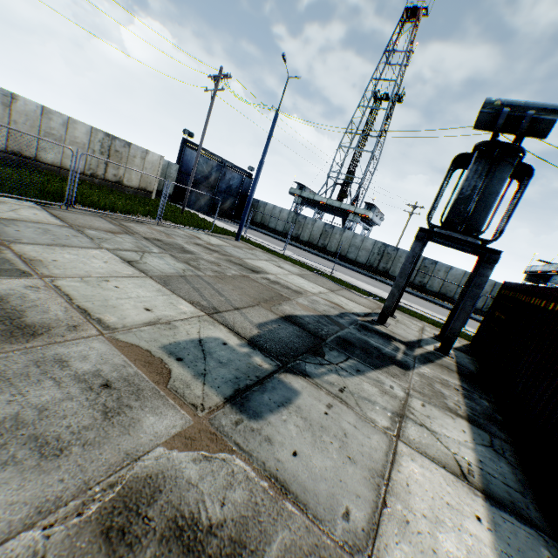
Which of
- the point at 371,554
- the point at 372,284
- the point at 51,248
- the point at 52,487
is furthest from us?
the point at 372,284

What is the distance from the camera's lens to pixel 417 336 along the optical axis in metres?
10.3

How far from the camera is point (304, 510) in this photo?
255 cm

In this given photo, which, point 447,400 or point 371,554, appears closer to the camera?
point 371,554

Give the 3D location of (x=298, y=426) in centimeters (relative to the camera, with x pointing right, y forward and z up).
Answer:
(25, 357, -189)

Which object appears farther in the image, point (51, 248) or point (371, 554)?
point (51, 248)

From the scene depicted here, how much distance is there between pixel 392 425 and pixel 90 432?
4014 millimetres

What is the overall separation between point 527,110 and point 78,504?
445 inches

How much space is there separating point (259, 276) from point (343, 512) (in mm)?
8420

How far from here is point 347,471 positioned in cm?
316

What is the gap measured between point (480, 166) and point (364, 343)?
21.1 ft

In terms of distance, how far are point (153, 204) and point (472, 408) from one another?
64.4ft

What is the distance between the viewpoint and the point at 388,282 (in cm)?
2614

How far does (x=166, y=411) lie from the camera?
3080 mm

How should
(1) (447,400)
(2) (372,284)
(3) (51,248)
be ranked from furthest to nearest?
(2) (372,284) > (3) (51,248) > (1) (447,400)

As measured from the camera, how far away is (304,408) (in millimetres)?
3973

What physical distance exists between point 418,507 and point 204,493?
2331mm

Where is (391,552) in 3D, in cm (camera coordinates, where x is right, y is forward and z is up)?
(100, 247, -242)

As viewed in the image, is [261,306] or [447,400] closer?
[447,400]

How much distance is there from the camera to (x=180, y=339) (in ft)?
15.0

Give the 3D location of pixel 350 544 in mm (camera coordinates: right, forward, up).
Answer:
(621, 2410, -2293)

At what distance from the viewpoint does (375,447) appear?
3.70 meters

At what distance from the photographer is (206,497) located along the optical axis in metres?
2.37
